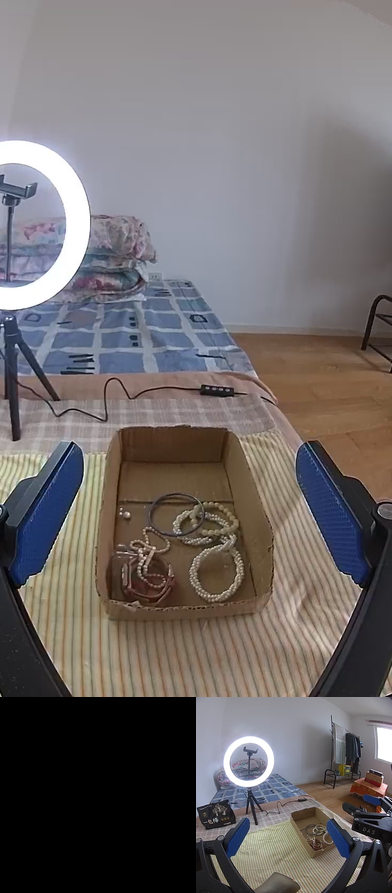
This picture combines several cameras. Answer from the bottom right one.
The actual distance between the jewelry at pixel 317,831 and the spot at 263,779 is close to 38.4 centimeters.
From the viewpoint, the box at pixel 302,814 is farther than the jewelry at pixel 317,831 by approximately 8.2 centimeters.
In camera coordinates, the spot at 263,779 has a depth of 46.4 centimeters.
